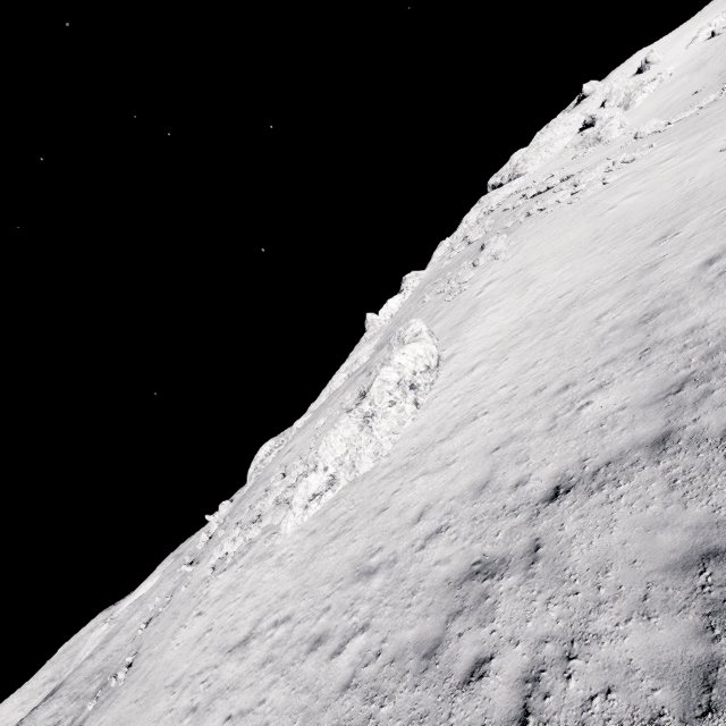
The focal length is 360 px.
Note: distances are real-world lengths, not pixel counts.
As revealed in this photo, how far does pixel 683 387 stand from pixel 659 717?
6.17m

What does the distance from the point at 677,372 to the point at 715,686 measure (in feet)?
21.0

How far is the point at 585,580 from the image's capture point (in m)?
5.65

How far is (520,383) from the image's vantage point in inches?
513

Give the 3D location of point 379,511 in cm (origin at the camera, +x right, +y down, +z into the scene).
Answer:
(57, 514, 1259)

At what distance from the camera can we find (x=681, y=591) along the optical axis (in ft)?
15.2

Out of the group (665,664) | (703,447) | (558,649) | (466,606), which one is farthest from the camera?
(466,606)

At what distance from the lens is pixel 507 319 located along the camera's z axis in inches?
742

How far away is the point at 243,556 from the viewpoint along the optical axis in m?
17.9

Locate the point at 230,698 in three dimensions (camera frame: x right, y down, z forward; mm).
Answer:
(-3663, 9292, 10062)

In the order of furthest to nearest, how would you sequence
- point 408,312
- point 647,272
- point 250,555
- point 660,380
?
point 408,312, point 250,555, point 647,272, point 660,380

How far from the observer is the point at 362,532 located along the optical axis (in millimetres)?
12227

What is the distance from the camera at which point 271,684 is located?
30.5 ft

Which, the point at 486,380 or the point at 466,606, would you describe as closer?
the point at 466,606

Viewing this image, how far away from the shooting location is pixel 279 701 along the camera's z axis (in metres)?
8.56

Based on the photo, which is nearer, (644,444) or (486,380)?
(644,444)

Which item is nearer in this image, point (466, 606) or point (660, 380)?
point (466, 606)

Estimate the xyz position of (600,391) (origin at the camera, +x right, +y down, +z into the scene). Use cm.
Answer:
(621, 76, 949)

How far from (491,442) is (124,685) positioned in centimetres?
2003

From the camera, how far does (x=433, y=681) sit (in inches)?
241

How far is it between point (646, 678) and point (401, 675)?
13.7ft

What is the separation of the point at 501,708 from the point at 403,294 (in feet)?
133

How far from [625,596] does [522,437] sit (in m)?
5.42
